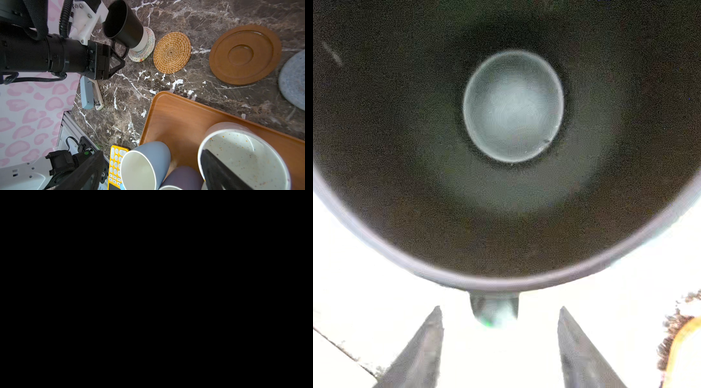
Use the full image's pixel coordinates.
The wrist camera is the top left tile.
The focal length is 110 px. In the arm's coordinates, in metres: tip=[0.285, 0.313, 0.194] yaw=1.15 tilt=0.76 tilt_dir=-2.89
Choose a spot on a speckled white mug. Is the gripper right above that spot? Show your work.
Speckled white mug: pixel (244, 158)
Where the gripper would land: (191, 126)
Error right in the image ~ 0.093 m
Error up in the image ~ -0.044 m
Image right, in the arm's axes = (cos(yaw), sin(yaw)) = (cos(1.15), sin(1.15)) = (0.408, 0.913)
Image up, in the arm's axes = (-sin(yaw), cos(yaw)) = (-0.913, 0.408)
Move = error right * image right + error up * image up = 0.093 * (0.408, 0.913) + (-0.044) * (-0.913, 0.408) = (0.078, 0.067) m
Goal = tip + move = (0.285, 0.313) + (0.078, 0.067) = (0.363, 0.380) m
Length of the move = sqrt(0.078**2 + 0.067**2) = 0.103 m
Lined up (within 0.02 m)? 0.103 >= 0.02, so no
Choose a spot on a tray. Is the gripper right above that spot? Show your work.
Tray: pixel (172, 118)
Where the gripper would land: (191, 126)
Error right in the image ~ -0.044 m
Error up in the image ~ 0.015 m
Image right, in the arm's axes = (cos(yaw), sin(yaw)) = (cos(1.15), sin(1.15)) = (0.408, 0.913)
Image up, in the arm's axes = (-sin(yaw), cos(yaw)) = (-0.913, 0.408)
Move = error right * image right + error up * image up = -0.044 * (0.408, 0.913) + 0.015 * (-0.913, 0.408) = (-0.032, -0.034) m
Goal = tip + move = (0.285, 0.313) + (-0.032, -0.034) = (0.253, 0.279) m
Length of the move = sqrt((-0.032)**2 + (-0.034)**2) = 0.047 m
Lined up (within 0.02 m)? 0.047 >= 0.02, so no
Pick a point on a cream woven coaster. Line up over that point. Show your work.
Cream woven coaster: pixel (147, 47)
Where the gripper would land: (191, 126)
Error right in the image ~ -0.121 m
Error up in the image ~ 0.210 m
Image right, in the arm's axes = (cos(yaw), sin(yaw)) = (cos(1.15), sin(1.15)) = (0.408, 0.913)
Image up, in the arm's axes = (-sin(yaw), cos(yaw)) = (-0.913, 0.408)
Move = error right * image right + error up * image up = -0.121 * (0.408, 0.913) + 0.210 * (-0.913, 0.408) = (-0.241, -0.025) m
Goal = tip + move = (0.285, 0.313) + (-0.241, -0.025) = (0.044, 0.288) m
Length of the move = sqrt((-0.241)**2 + (-0.025)**2) = 0.242 m
Already lined up (within 0.02 m)? 0.242 >= 0.02, so no
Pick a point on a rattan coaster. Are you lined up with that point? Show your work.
Rattan coaster: pixel (171, 53)
Where the gripper would land: (191, 126)
Error right in the image ~ -0.045 m
Error up in the image ~ 0.177 m
Image right, in the arm's axes = (cos(yaw), sin(yaw)) = (cos(1.15), sin(1.15)) = (0.408, 0.913)
Image up, in the arm's axes = (-sin(yaw), cos(yaw)) = (-0.913, 0.408)
Move = error right * image right + error up * image up = -0.045 * (0.408, 0.913) + 0.177 * (-0.913, 0.408) = (-0.180, 0.031) m
Goal = tip + move = (0.285, 0.313) + (-0.180, 0.031) = (0.105, 0.344) m
Length of the move = sqrt((-0.180)**2 + 0.031**2) = 0.183 m
Lined up (within 0.02 m)? 0.183 >= 0.02, so no
